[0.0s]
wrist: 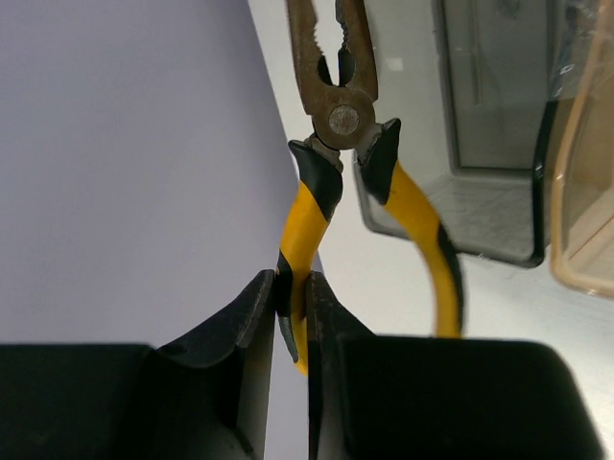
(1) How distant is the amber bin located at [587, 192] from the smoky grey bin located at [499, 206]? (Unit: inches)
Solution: 2.5 inches
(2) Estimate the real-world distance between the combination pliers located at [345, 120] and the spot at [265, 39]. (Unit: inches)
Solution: 8.6 inches
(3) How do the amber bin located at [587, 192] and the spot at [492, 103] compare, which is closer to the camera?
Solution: the amber bin located at [587, 192]
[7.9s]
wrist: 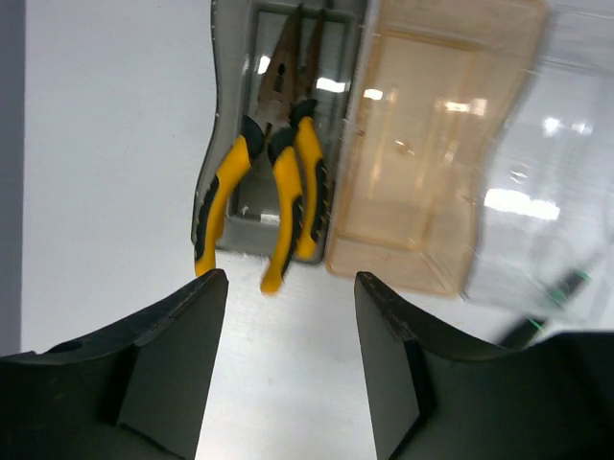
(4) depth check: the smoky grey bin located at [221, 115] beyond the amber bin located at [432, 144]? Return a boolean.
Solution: false
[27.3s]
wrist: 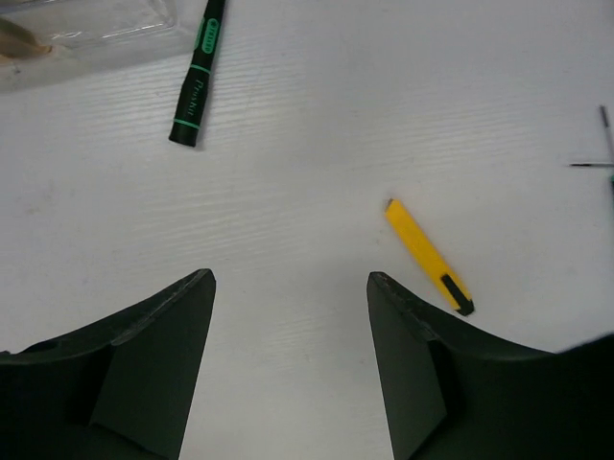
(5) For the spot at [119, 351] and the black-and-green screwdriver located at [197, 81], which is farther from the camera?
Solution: the black-and-green screwdriver located at [197, 81]
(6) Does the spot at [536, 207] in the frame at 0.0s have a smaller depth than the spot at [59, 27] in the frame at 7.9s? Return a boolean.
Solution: true
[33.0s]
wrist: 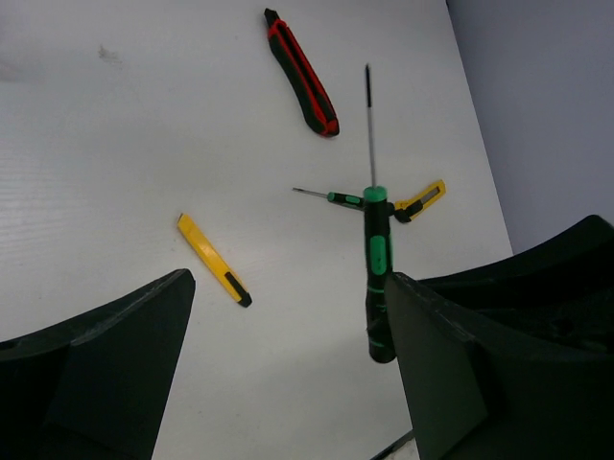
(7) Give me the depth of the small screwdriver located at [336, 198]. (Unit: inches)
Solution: 17.0 inches
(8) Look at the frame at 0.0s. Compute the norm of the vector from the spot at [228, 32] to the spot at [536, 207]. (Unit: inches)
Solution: 11.2 inches
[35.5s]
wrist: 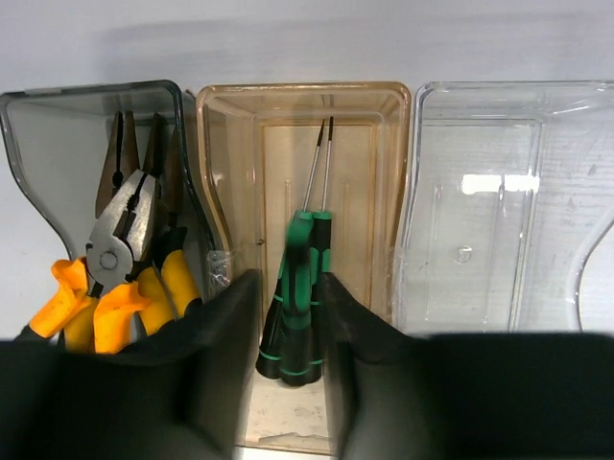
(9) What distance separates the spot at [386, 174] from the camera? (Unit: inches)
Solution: 7.7 inches
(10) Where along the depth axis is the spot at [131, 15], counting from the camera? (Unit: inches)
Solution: 7.9 inches
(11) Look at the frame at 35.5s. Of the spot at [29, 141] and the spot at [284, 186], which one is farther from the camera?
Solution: the spot at [284, 186]
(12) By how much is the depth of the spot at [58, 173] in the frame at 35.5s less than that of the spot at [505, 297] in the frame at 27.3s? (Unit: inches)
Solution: 3.7 inches
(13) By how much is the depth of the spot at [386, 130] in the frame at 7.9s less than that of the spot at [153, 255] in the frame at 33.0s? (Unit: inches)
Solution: 2.0 inches
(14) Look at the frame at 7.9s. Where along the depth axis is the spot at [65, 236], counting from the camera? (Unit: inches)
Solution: 11.8 inches
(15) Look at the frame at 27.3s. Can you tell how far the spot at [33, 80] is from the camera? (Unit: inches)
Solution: 9.4 inches
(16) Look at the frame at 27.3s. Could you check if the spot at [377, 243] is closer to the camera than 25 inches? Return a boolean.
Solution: true
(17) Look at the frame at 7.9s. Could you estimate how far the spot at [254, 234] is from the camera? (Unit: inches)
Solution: 11.2 inches
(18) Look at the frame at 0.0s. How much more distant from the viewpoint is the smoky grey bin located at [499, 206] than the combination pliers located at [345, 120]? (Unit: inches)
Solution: 2.7 inches
